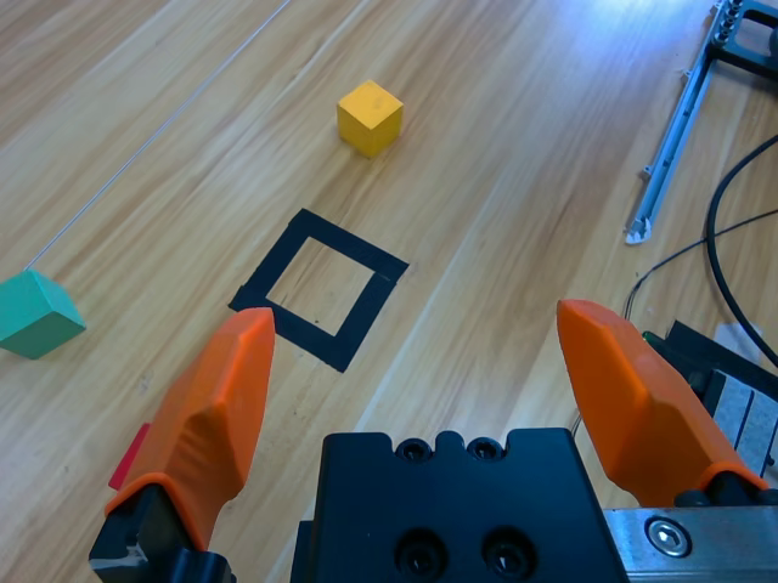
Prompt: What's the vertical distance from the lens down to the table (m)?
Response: 0.344 m

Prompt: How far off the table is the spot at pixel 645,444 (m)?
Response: 0.246 m

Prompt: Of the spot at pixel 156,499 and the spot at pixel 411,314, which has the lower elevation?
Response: the spot at pixel 411,314

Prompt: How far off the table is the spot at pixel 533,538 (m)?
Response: 0.272 m

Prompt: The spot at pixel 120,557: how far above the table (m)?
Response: 0.264 m

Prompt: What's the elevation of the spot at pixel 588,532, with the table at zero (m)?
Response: 0.272 m

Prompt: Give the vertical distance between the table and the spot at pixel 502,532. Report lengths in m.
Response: 0.270 m

